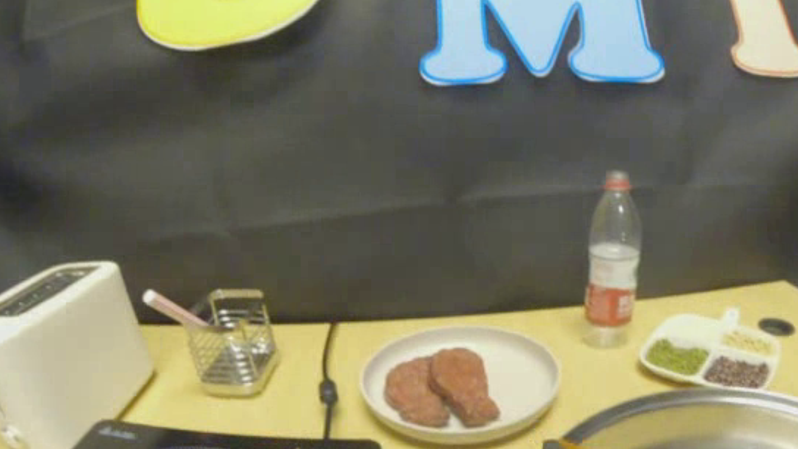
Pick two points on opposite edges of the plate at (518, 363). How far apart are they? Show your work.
Actual size ~ 21.2 cm
Edge pixels: (361, 385), (558, 385)
Size in pixels = 558 - 361 = 197 px
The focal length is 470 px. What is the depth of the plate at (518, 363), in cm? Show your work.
Distance from the camera = focal length * actual size / size in pixels = 470 * 21.2 / 197 = 50.6 cm
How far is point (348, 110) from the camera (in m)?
0.60
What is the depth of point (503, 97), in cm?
58.6
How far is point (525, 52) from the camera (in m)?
0.57
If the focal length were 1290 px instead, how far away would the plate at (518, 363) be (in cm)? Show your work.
Distance from the camera = focal length * actual size / size in pixels = 1290 * 21.2 / 197 = 138.8 cm
